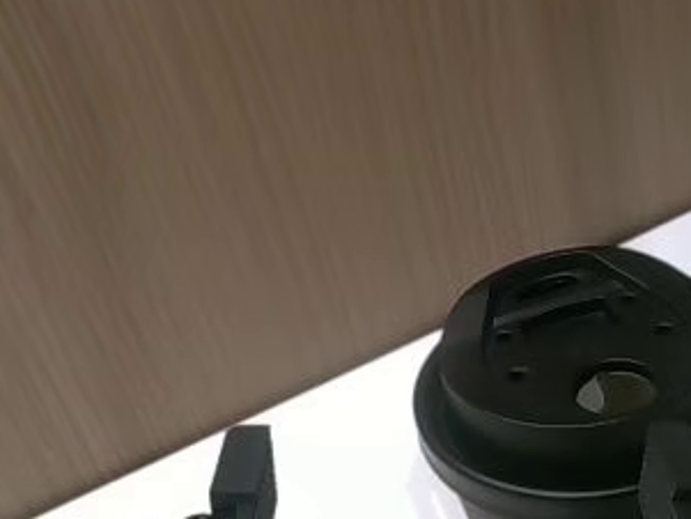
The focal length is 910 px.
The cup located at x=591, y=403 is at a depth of 0.20 meters.
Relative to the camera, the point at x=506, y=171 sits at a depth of 0.39 meters.
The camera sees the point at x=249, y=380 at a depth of 0.40 meters.
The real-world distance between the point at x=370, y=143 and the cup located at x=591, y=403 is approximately 0.19 meters.
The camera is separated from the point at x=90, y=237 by 0.34 meters.
